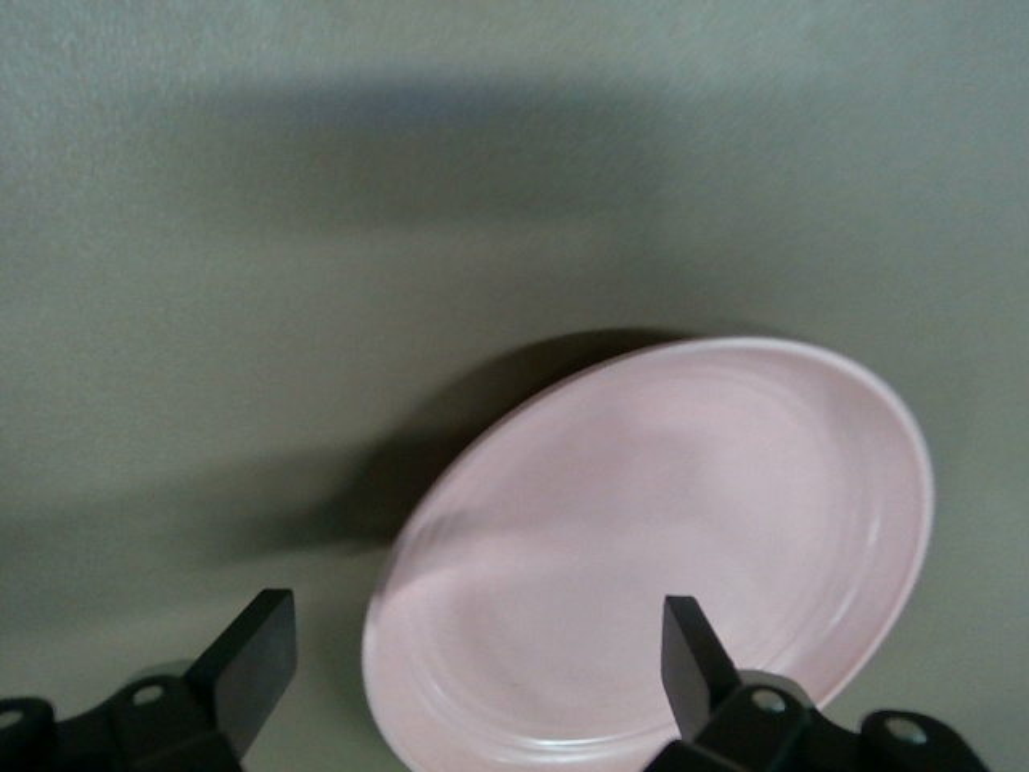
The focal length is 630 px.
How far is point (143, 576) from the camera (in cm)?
17.7
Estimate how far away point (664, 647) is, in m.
0.146
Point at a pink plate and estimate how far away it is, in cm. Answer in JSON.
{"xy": [676, 531], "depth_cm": 22.1}
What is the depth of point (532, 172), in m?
0.161
